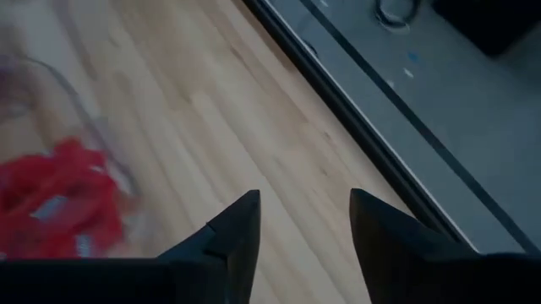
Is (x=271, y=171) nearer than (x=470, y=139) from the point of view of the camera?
Yes

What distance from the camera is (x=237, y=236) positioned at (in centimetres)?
6.9

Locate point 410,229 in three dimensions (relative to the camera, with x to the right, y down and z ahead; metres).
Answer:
(0.036, 0.020, 0.071)

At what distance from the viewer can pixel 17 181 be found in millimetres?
249

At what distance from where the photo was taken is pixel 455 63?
182.1 centimetres

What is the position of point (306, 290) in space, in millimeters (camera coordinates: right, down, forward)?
(34, 134, 271)

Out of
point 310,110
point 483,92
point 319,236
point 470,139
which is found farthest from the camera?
point 483,92

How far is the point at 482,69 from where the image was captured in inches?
72.53

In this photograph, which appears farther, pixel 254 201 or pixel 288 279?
pixel 288 279

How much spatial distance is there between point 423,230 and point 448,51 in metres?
2.264

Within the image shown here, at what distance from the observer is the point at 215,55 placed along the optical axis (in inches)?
14.95

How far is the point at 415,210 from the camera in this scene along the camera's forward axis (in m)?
0.326

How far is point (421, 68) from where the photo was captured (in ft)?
5.712

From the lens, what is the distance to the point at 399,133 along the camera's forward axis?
147.0 cm

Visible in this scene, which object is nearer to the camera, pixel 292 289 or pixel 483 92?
pixel 292 289

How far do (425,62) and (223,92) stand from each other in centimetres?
184.1

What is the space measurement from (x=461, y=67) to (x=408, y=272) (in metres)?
2.223

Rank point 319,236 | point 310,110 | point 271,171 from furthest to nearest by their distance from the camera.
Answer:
point 310,110
point 271,171
point 319,236

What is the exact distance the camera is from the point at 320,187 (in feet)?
1.056

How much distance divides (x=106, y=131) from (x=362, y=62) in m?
1.639

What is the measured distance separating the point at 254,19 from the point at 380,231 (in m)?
0.422

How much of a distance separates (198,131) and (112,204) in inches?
4.80

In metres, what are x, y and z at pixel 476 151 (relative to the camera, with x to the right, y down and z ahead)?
(1.123, -0.014, 1.503)
